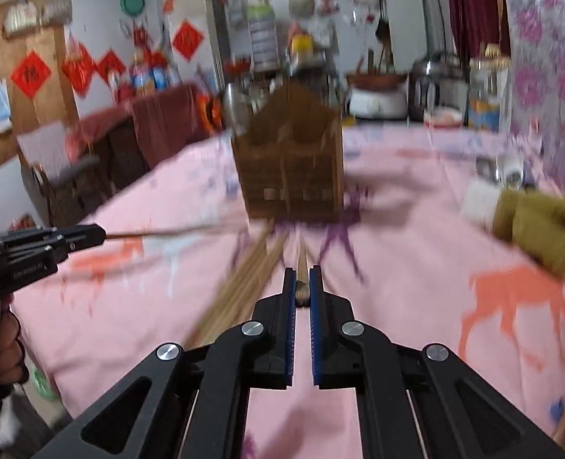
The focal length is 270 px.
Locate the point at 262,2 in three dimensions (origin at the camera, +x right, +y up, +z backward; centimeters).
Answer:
(-24.8, 217.0, -194.7)

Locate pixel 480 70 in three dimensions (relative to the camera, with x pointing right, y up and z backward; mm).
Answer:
(583, 461, -539)

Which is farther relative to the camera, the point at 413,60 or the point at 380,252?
the point at 413,60

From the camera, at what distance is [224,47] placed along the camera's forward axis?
2.255 metres

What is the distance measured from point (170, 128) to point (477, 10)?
2074 millimetres

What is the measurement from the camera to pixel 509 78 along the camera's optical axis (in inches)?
17.72

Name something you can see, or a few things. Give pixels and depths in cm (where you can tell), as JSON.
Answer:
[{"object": "chair", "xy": [56, 171]}, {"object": "brown wooden utensil holder", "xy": [290, 175], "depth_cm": 36.0}]

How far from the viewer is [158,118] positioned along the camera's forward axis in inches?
68.42

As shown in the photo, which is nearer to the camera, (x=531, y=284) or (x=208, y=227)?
(x=531, y=284)

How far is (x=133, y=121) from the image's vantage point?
1.533 m

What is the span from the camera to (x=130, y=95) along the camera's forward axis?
152.6 centimetres

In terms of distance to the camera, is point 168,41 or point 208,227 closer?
point 208,227

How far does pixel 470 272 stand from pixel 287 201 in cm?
25.9

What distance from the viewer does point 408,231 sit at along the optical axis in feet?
1.061

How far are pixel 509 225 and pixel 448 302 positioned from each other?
13.6 cm

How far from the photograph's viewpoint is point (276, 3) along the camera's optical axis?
1915 millimetres

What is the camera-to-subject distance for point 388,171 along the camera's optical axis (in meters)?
0.480

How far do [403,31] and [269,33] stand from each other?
1.133m
